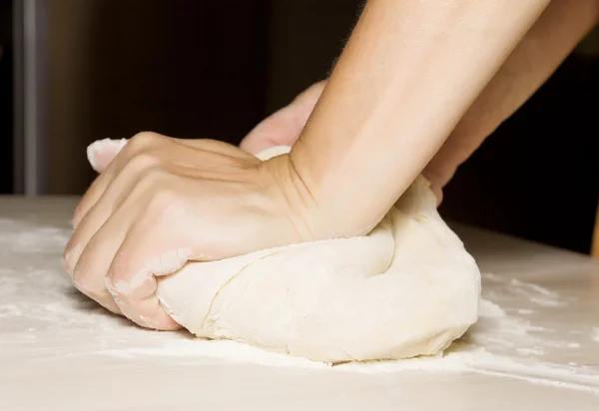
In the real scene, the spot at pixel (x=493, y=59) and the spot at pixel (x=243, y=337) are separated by 8 inches, point to point.
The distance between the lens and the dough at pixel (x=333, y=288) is 26 inches.
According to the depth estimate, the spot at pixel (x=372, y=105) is 26 inches from the camera.
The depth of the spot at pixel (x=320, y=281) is 26 inches.
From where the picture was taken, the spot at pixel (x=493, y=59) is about 26 inches away.
